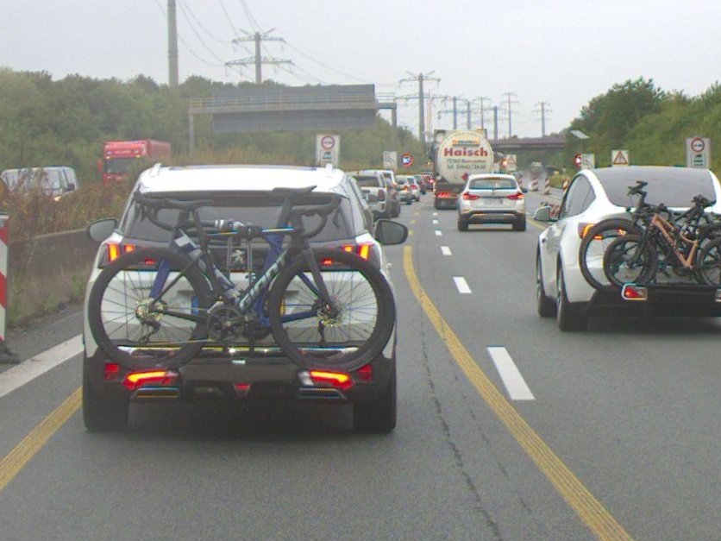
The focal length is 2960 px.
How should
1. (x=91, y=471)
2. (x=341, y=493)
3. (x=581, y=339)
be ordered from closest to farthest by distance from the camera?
(x=341, y=493), (x=91, y=471), (x=581, y=339)

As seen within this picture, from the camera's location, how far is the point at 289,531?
1259 cm

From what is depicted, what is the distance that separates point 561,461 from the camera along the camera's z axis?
51.8 ft

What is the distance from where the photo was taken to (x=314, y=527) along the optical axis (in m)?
12.9

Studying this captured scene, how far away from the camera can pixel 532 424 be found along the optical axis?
59.5 ft

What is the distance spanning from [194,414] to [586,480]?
217cm

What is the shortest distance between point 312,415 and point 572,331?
12871 mm

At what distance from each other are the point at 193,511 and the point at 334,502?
714 millimetres

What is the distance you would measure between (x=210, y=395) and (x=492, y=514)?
2.60 metres

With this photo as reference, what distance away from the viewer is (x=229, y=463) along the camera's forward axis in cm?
1558

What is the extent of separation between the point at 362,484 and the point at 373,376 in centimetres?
136

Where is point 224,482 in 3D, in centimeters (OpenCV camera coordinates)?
(-67, 103, 1450)

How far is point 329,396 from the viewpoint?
1569 centimetres

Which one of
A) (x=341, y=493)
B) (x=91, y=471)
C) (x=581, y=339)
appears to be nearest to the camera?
(x=341, y=493)

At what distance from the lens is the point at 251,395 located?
51.4ft

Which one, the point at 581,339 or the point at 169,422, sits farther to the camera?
the point at 581,339

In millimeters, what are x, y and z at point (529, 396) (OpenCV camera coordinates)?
(1158, 860, 20421)

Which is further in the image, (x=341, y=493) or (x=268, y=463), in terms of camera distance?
(x=268, y=463)

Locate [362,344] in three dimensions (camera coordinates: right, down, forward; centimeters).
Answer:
(1, 41, 1636)

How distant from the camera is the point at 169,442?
53.1 ft

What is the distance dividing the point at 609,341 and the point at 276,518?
46.7 ft

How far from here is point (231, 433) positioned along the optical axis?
51.1 ft
